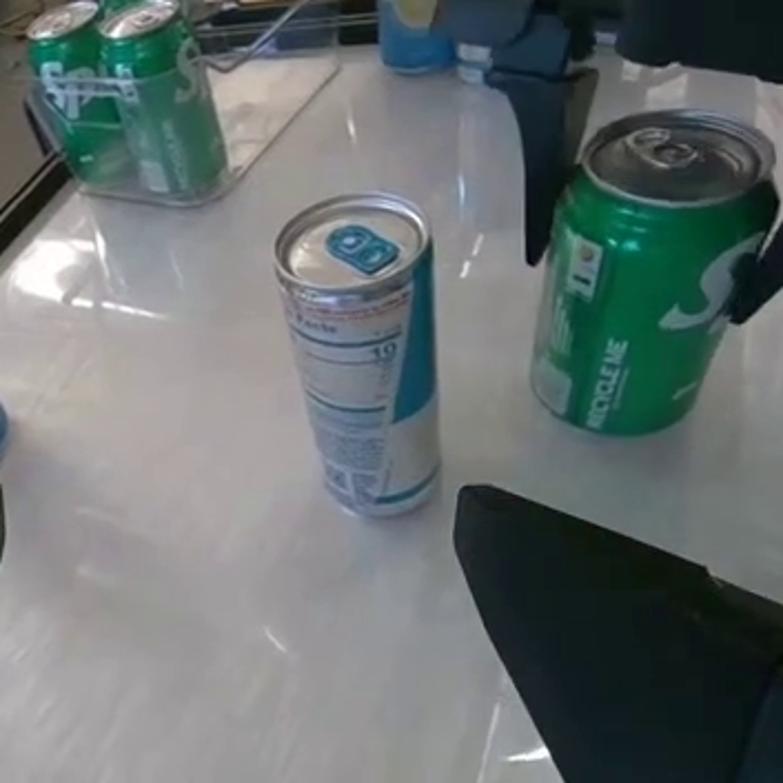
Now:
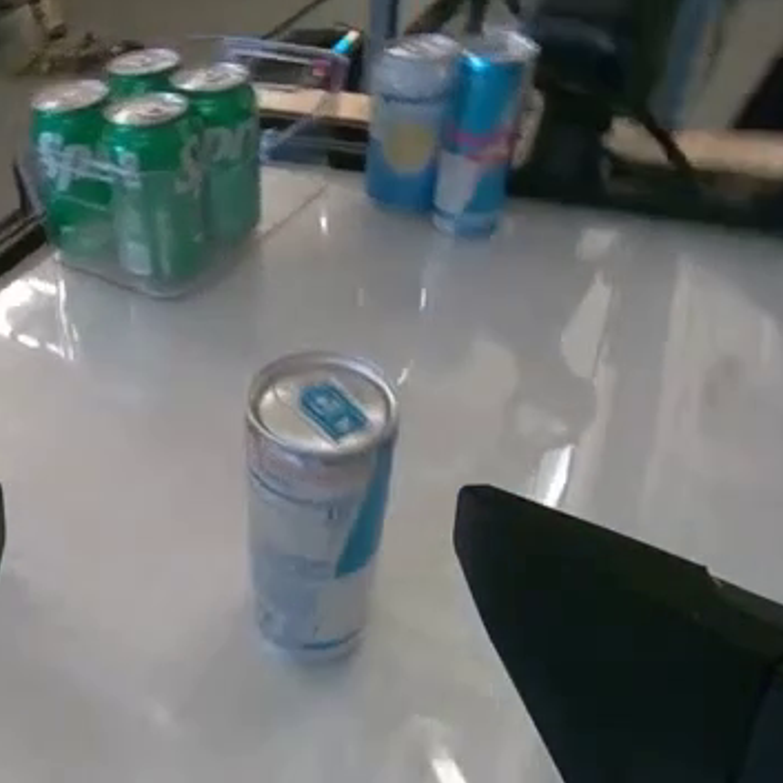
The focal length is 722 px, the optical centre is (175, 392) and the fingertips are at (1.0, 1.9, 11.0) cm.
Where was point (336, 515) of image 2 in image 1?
[383, 352]
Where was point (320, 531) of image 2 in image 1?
[370, 372]
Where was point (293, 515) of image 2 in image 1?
[340, 361]
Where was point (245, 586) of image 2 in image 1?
[313, 458]
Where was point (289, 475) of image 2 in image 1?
[328, 320]
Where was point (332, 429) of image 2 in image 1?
[365, 266]
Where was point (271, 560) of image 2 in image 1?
[327, 416]
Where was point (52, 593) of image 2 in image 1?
[128, 497]
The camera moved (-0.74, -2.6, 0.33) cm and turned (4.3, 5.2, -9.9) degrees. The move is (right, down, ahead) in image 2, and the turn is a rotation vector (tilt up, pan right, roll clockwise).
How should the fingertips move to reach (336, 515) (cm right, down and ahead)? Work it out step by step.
Match in image 1: (383, 352)
Lens distortion: small
Corrected for the turn = (383, 352) rotated by (-4.3, -5.2, 9.9) degrees = (313, 436)
Parallax in y = 436 - 515 = -79 px
Pixels from centre = 436 - 392 = 44 px
Depth = (focal length * move down - pixels from centre * move ahead) / parallax = (722 * (-2.6) - 44 * 0.33) / (-79) = (-1877.2 - 14.52) / (-79) = -1891.72 / (-79) = 23.9 cm
Right of the camera = (x - centre x) * depth / focal length = (336 - 175) * 23.9 / 722 = 5.3 cm
Down from the camera = (y - centre y) * depth / focal length = (515 - 392) * 23.9 / 722 = 4.1 cm
Offset = (right, down, depth) - fingertips = (5.3, 4.1, 23.9) - (1.0, 1.9, 11.0) = (4.3, 2.2, 12.9) cm
Between the fingers? no
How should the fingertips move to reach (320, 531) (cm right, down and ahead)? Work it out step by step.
Match in image 1: (370, 372)
Lens distortion: small
Corrected for the turn = (370, 372) rotated by (-4.3, -5.2, 9.9) degrees = (298, 454)
Parallax in y = 454 - 531 = -77 px
Pixels from centre = 454 - 392 = 62 px
Depth = (focal length * move down - pixels from centre * move ahead) / parallax = (722 * (-2.6) - 62 * 0.33) / (-77) = (-1877.2 - 20.46) / (-77) = -1897.66 / (-77) = 24.6 cm
Right of the camera = (x - centre x) * depth / focal length = (320 - 175) * 24.6 / 722 = 4.9 cm
Down from the camera = (y - centre y) * depth / focal length = (531 - 392) * 24.6 / 722 = 4.7 cm
Offset = (right, down, depth) - fingertips = (4.9, 4.7, 24.6) - (1.0, 1.9, 11.0) = (3.9, 2.8, 13.6) cm
Between the fingers? no
